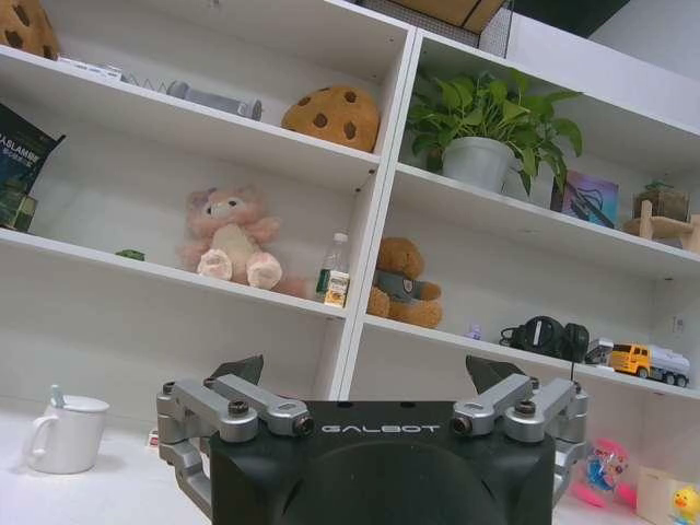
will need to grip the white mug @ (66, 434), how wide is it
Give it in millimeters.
99 millimeters.

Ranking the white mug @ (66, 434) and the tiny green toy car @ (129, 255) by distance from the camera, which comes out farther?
The tiny green toy car.

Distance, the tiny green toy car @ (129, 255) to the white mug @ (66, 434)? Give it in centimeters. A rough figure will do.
37 centimeters.

